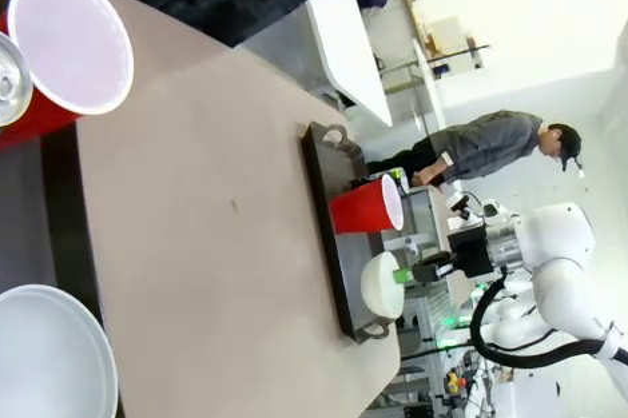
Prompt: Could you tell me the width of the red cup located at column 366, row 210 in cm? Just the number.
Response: 7.9

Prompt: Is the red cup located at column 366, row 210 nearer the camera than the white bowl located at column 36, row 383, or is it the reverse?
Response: white bowl

